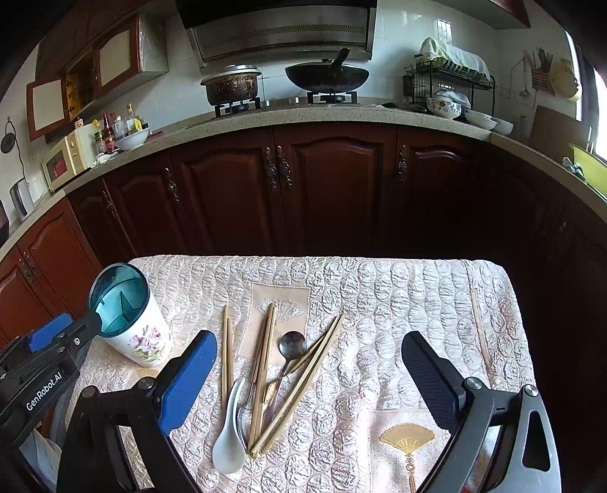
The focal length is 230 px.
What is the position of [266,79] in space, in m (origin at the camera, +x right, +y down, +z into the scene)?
(-0.208, -0.999, 0.910)

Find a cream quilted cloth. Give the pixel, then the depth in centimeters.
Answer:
[417, 296], 34.9 centimeters

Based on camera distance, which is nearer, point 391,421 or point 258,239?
point 391,421

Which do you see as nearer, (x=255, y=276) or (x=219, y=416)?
(x=219, y=416)

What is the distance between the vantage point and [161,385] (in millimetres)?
66

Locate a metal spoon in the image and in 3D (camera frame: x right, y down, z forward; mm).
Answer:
[292,345], at (-19, 108, 321)

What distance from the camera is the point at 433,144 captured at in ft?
2.08

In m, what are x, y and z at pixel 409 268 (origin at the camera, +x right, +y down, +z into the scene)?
(0.175, -0.003, 0.368)

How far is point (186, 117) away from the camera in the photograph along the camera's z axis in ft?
3.33

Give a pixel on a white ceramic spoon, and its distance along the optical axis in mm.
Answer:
(230, 436), 231 mm

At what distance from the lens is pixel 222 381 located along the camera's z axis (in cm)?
29.0

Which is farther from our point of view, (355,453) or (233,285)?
(233,285)

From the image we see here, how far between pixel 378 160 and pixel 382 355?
2.092ft

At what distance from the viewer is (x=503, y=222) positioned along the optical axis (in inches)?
24.12

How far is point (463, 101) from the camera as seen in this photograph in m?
0.70

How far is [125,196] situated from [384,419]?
45.46 inches

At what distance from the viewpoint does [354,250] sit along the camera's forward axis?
945mm

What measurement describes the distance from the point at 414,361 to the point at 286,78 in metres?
1.33

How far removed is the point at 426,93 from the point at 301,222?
0.93 m

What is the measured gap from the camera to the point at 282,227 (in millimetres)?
888
